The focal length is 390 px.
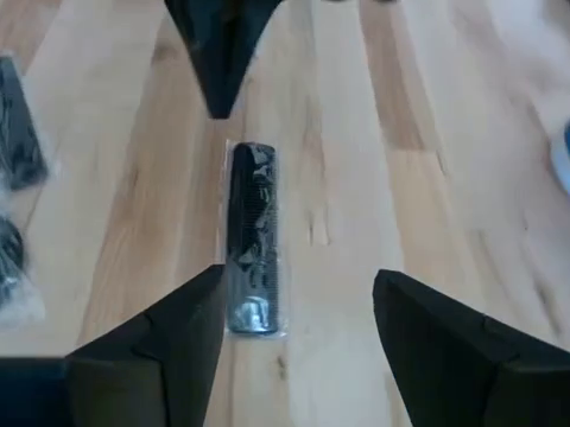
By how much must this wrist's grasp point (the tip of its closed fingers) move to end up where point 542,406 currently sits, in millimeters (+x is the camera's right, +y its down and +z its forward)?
(29, 6, -58)

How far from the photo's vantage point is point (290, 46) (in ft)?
1.06

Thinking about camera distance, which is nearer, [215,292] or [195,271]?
[215,292]

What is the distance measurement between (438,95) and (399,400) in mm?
232

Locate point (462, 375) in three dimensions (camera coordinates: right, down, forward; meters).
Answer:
(0.030, 0.028, 0.067)

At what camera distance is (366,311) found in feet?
0.70

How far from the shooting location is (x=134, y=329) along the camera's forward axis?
2.58 inches

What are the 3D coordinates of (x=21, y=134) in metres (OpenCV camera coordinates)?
(-0.173, -0.052, 0.242)

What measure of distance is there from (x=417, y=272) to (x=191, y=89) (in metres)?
0.20

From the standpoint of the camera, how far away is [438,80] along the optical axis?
324mm

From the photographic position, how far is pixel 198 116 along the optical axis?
0.27 m

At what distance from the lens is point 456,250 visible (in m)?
0.24

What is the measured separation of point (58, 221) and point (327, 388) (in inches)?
6.88

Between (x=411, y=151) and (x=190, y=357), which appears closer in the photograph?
(x=190, y=357)

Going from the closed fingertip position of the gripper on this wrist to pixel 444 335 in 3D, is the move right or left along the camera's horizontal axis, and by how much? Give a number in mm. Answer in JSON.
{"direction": "right", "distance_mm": 24}

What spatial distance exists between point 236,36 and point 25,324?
18.0 centimetres

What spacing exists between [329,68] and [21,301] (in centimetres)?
26.8

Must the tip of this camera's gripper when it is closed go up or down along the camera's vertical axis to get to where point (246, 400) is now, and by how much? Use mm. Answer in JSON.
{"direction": "down", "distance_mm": 70}

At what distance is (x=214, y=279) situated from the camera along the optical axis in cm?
9.2

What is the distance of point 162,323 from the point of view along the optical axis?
0.07 metres

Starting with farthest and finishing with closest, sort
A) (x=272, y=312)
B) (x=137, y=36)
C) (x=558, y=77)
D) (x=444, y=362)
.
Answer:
(x=558, y=77) → (x=137, y=36) → (x=272, y=312) → (x=444, y=362)

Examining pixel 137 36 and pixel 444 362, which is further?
pixel 137 36

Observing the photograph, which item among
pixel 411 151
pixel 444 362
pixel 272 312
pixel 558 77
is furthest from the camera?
pixel 558 77

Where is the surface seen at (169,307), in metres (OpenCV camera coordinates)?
(-0.023, 0.019, 0.075)

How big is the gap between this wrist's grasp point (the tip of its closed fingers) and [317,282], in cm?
11.0

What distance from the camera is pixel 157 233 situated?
220 millimetres

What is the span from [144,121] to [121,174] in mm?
47
